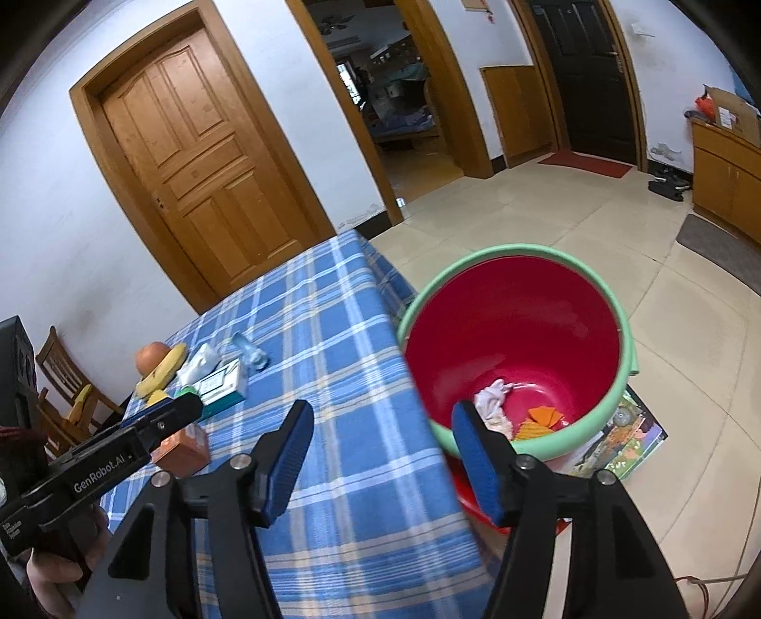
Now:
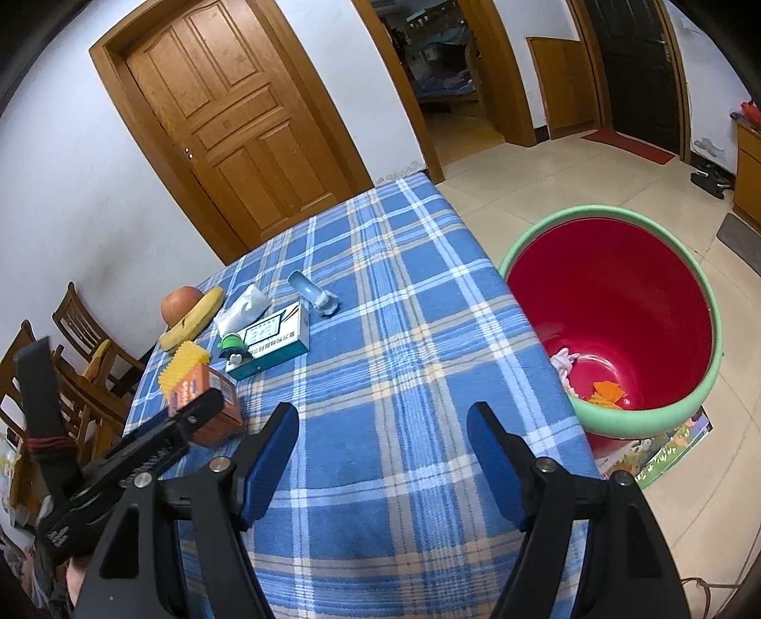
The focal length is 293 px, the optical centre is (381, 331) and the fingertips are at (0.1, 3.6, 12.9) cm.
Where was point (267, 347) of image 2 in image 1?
[214, 396]
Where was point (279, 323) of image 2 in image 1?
[223, 376]
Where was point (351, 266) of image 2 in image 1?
[281, 326]
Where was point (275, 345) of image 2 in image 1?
[219, 394]
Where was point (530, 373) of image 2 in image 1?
[398, 412]
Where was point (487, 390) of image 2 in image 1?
[363, 427]
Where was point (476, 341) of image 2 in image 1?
[361, 388]
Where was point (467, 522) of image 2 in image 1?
[341, 529]
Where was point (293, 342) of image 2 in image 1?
[231, 392]
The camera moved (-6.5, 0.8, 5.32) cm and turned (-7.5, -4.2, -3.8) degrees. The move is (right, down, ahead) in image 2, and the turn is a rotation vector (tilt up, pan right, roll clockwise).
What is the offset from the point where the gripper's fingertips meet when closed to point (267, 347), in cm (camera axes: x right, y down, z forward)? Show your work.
Match in image 1: (214, 396)
Lens distortion: too large to triangulate
Depth ≈ 24.5 cm
Right of the camera ≈ -10.1 cm
Down from the camera ≈ 1.4 cm
From the fingertips = (right, down, depth) - fingertips = (-10.1, 1.4, 24.5) - (0.1, 3.6, 12.9) = (-10.2, -2.2, 11.6) cm
Between the fingers? no
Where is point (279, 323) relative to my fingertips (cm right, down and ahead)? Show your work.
Match in image 1: (223, 376)
Lens distortion: too large to triangulate
Depth ≈ 26.0 cm
Right of the camera ≈ -9.5 cm
Down from the camera ≈ -0.7 cm
From the fingertips = (right, down, depth) - fingertips = (-9.5, -0.7, 26.0) - (0.1, 3.6, 12.9) = (-9.6, -4.3, 13.1) cm
Between the fingers? no
